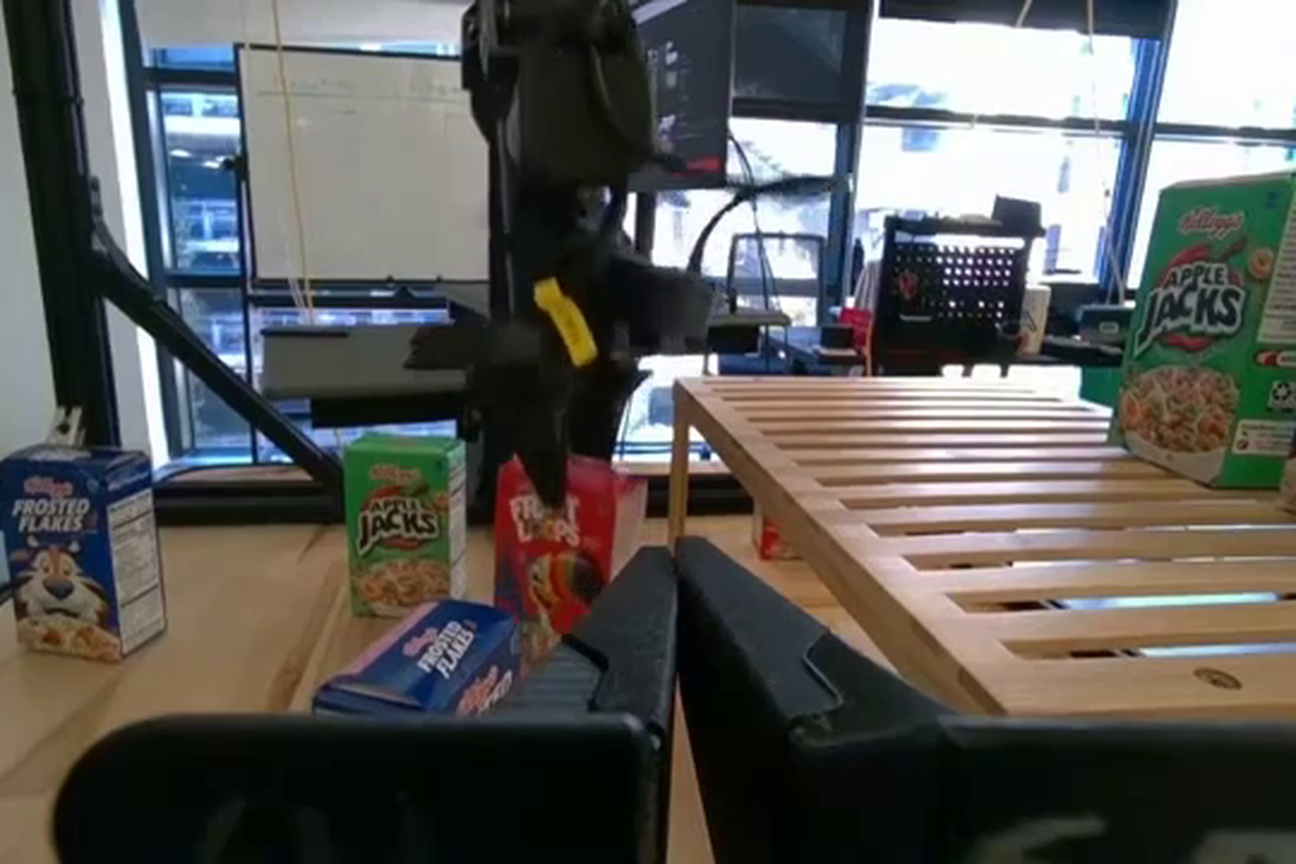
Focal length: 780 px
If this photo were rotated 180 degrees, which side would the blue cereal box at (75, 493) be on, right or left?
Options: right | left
right
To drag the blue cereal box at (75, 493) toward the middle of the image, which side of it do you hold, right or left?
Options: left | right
right
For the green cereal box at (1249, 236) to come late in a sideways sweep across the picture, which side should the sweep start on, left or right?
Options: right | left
left
